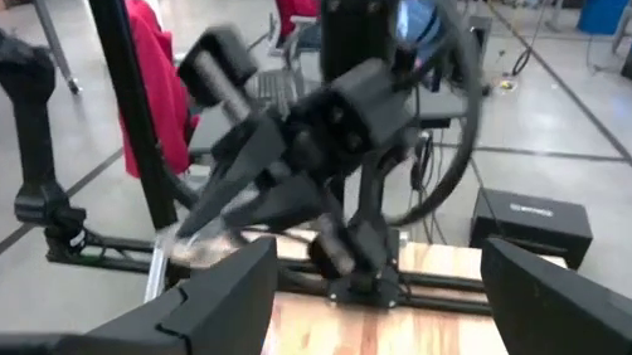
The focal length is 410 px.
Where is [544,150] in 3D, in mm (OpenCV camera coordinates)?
(1715, -203, 2949)

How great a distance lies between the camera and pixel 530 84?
4.04m

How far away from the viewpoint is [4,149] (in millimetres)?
2963

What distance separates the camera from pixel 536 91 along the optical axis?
3885 mm

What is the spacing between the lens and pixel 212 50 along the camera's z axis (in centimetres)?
24.9

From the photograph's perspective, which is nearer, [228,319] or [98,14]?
[228,319]

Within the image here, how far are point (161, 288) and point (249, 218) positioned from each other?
1.981ft

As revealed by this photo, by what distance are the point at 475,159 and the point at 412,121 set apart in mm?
2835

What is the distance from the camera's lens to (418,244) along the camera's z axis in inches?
34.16

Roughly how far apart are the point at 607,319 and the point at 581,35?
22.657 feet

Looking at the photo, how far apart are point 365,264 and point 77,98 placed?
4.06m

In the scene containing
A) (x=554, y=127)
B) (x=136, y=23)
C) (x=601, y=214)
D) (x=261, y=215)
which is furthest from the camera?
(x=554, y=127)

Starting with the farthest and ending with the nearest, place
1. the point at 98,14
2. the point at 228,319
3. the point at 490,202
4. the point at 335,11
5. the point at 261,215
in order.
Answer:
the point at 490,202 → the point at 98,14 → the point at 335,11 → the point at 261,215 → the point at 228,319

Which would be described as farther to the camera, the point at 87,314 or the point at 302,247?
the point at 87,314

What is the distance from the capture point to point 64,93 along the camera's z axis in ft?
12.41

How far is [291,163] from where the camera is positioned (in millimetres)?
256

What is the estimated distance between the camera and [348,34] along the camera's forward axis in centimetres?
28.4

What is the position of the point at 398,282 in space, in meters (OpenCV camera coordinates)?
(0.157, 0.199, 0.762)

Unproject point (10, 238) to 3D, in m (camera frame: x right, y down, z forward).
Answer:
(-1.560, 0.314, 2.174)

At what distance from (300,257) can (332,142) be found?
62.1 cm

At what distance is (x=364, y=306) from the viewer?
2.442ft

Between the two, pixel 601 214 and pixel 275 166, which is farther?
pixel 601 214

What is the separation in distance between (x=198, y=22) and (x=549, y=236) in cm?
430.9
